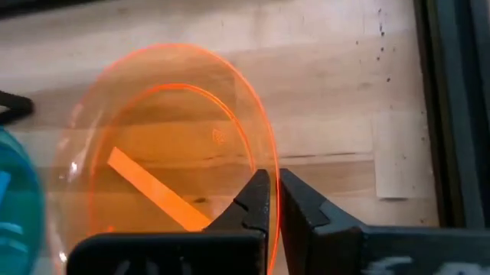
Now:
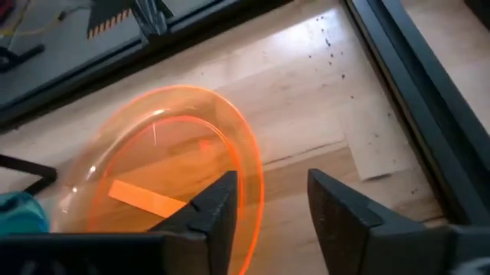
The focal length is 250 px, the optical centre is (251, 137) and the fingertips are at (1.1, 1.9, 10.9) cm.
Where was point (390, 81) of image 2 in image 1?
[443, 105]
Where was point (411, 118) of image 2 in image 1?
[451, 151]
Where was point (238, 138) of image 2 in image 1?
[254, 123]
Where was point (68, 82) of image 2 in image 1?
out of view
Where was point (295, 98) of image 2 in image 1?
[330, 90]
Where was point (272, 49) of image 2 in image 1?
[313, 17]
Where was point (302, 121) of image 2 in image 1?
[332, 120]
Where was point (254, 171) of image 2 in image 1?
[268, 164]
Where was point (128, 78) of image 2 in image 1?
[124, 1]
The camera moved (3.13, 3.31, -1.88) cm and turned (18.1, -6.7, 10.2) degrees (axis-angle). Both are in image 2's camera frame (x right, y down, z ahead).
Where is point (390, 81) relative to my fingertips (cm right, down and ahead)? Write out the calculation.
Match in image 1: (443, 105)
Lens distortion: small
Without the rotation = (443, 105) rotated by (-18.1, 6.7, -10.2) degrees = (489, 145)
Shift in x = 489 - 390 = 99 px
Pixels from centre = 489 - 251 = 238 px
Depth = (focal length * move right - pixels from centre * move ahead) / shift = (250 * 3.13 - 238 * (-1.88)) / 99 = (782.5 - (-447.44)) / 99 = 1229.94 / 99 = 12.4 cm
Right of the camera = (x - centre x) * depth / focal length = (390 - 251) * 12.4 / 250 = 6.9 cm
Down from the camera = (y - centre y) * depth / focal length = (81 - 137) * 12.4 / 250 = -2.8 cm
Offset = (right, down, depth) - fingertips = (6.9, -2.8, 12.4) - (1.1, 1.9, 10.9) = (5.8, -4.7, 1.5) cm
Would closing now pinch that exact spot? no
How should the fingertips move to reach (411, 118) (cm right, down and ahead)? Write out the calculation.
Match in image 1: (451, 151)
Lens distortion: small
Without the rotation = (451, 151) rotated by (-18.1, 6.7, -10.2) degrees = (523, 194)
Shift in x = 523 - 411 = 112 px
Pixels from centre = 523 - 251 = 272 px
Depth = (focal length * move right - pixels from centre * move ahead) / shift = (250 * 3.13 - 272 * (-1.88)) / 112 = (782.5 - (-511.36)) / 112 = 1293.86 / 112 = 11.6 cm
Right of the camera = (x - centre x) * depth / focal length = (411 - 251) * 11.6 / 250 = 7.4 cm
Down from the camera = (y - centre y) * depth / focal length = (118 - 137) * 11.6 / 250 = -0.9 cm
Offset = (right, down, depth) - fingertips = (7.4, -0.9, 11.6) - (1.1, 1.9, 10.9) = (6.3, -2.8, 0.7) cm
Would closing now pinch that exact spot? no
